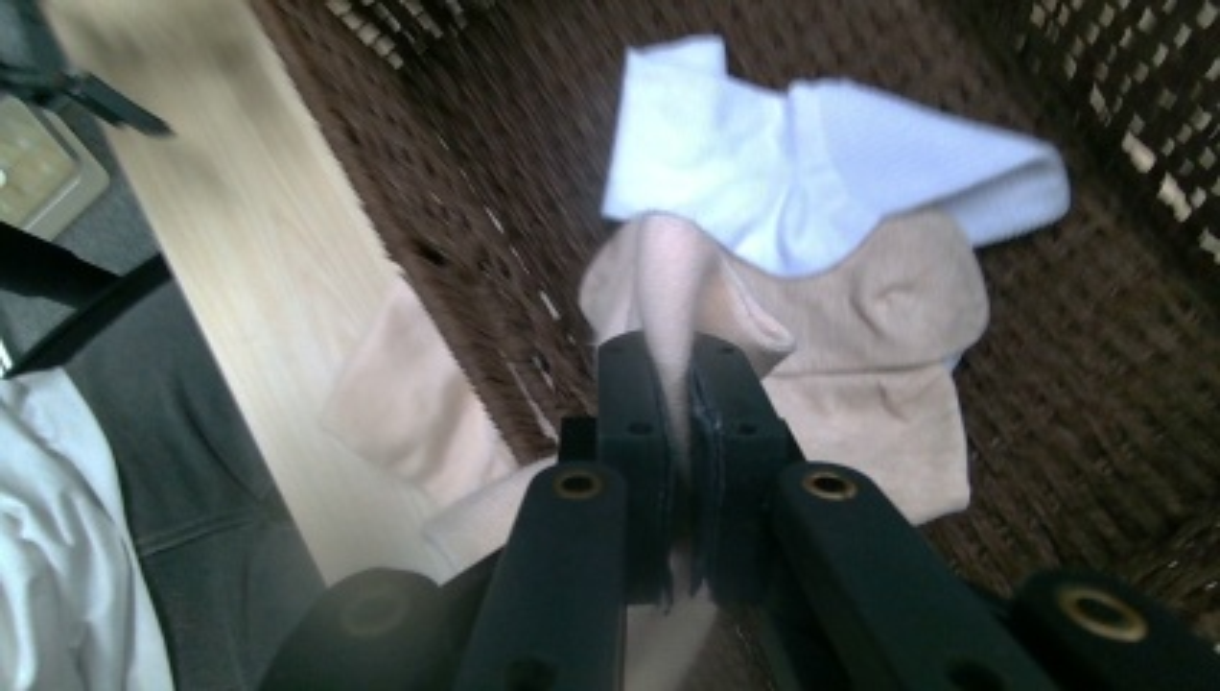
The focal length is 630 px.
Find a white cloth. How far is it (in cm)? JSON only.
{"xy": [786, 168], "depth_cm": 27.6}
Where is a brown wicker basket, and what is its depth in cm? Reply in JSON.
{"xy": [458, 90], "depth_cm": 32.4}
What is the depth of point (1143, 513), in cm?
24.3
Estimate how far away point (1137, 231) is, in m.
0.254
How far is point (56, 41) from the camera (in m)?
0.289
